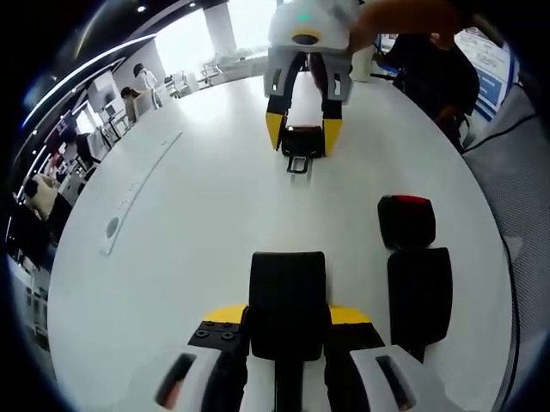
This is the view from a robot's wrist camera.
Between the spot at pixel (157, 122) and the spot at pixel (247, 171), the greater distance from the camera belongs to the spot at pixel (157, 122).
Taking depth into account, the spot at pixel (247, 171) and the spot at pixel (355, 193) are 13 cm apart.
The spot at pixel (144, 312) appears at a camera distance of 12 cm.
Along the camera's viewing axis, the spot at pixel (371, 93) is 35 cm out.
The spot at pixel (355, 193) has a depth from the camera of 17 cm.
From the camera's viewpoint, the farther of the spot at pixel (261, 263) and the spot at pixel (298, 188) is the spot at pixel (298, 188).
